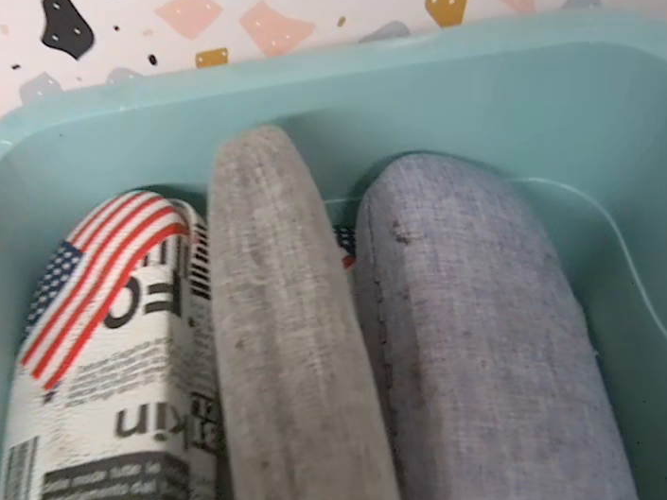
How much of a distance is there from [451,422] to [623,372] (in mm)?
91

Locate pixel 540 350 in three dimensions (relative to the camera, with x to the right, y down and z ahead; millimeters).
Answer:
(51, 25, 178)

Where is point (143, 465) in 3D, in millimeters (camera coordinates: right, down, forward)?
(-45, 48, 142)

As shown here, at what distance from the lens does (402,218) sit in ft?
0.634

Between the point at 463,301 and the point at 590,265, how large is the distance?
8.5cm

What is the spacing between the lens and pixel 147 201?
0.657 ft

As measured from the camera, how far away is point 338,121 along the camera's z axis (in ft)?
0.696

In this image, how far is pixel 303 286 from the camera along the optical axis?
14.3cm

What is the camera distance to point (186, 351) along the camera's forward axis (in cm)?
16.8

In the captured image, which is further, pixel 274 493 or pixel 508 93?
pixel 508 93

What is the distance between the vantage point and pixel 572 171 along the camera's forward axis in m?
0.234

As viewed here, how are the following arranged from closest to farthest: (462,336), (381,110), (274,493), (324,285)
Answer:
(274,493)
(324,285)
(462,336)
(381,110)

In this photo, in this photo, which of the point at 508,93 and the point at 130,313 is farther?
the point at 508,93

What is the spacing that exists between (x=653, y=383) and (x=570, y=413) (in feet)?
0.174

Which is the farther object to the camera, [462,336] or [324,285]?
[462,336]

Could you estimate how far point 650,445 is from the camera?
0.212m

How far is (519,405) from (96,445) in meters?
0.106

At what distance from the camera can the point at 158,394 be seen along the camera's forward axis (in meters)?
0.153

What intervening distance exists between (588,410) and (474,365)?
3.3cm

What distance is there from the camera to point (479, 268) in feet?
0.602

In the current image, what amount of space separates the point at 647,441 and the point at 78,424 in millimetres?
171

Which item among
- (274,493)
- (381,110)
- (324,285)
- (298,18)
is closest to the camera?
(274,493)

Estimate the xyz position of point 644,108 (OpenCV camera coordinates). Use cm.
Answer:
(8.4, -3.5, 20.9)
